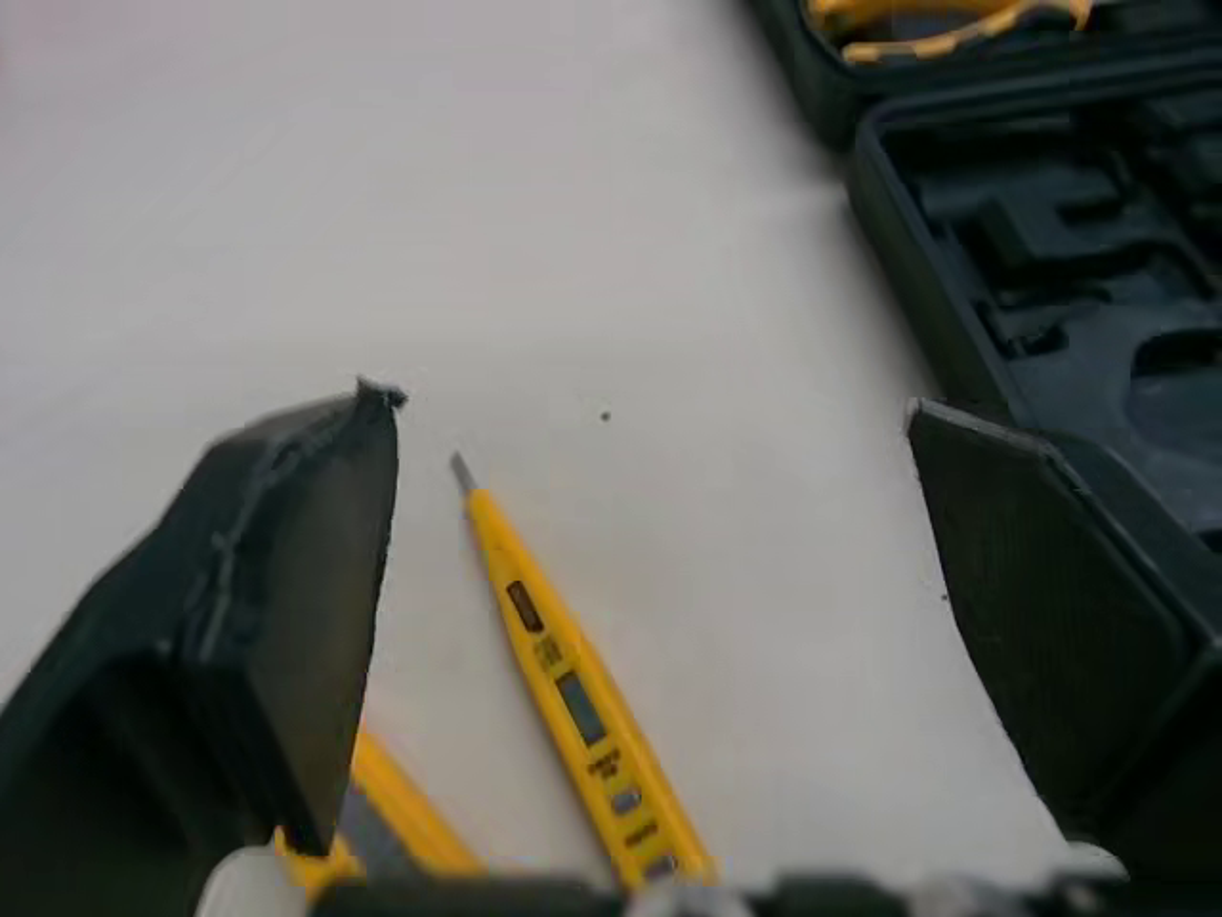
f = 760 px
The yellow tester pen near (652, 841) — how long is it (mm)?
about 110 mm
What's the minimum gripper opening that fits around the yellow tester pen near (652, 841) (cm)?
about 1.8 cm
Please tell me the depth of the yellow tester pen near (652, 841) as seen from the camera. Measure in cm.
about 16.1 cm
